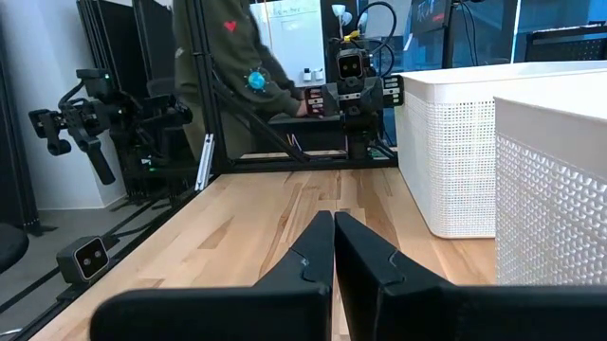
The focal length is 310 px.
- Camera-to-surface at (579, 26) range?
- roughly 2.09 metres
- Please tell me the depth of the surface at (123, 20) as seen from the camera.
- roughly 2.77 metres
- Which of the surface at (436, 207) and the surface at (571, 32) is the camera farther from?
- the surface at (571, 32)
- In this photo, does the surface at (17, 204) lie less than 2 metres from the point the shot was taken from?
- nope
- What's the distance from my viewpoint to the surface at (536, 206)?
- roughly 0.16 metres
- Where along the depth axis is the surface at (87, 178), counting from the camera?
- roughly 2.91 metres
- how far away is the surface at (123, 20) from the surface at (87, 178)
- roughly 1.51 metres
